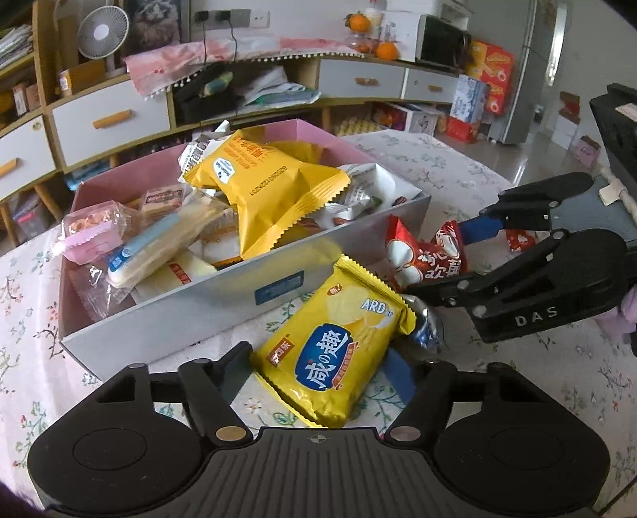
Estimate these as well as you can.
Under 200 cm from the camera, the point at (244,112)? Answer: yes
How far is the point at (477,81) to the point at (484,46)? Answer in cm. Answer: 27.0
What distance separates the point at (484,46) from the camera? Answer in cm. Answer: 111.0
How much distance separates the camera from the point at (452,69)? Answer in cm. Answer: 119.0
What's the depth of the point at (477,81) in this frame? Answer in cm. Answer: 119.5
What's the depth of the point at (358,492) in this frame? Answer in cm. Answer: 4.2
